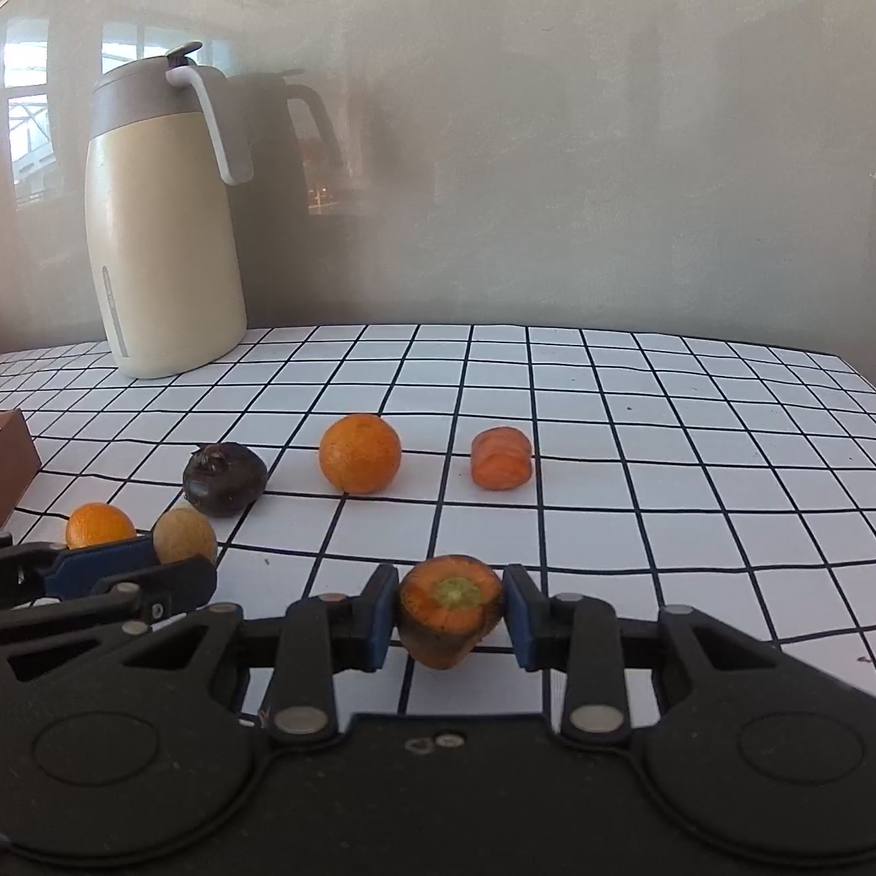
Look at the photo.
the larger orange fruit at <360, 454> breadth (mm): 39
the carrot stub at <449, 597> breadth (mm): 31
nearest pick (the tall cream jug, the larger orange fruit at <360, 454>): larger orange fruit
